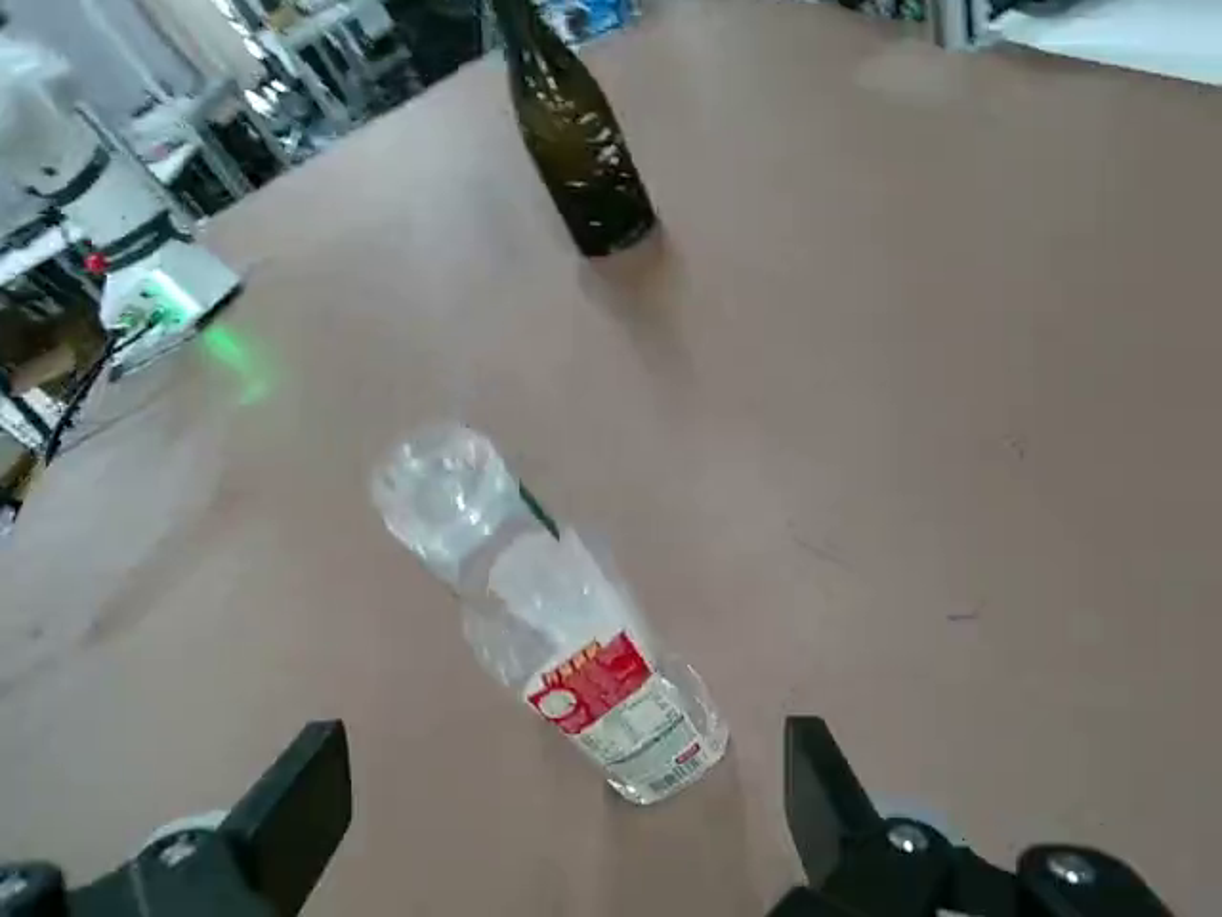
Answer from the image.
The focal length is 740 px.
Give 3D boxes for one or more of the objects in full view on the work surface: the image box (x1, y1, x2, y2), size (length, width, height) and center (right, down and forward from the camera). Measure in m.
1. clear plastic bottle: [372, 424, 727, 804], [0.064, 0.059, 0.184], [-0.013, 0.072, 0.292] m

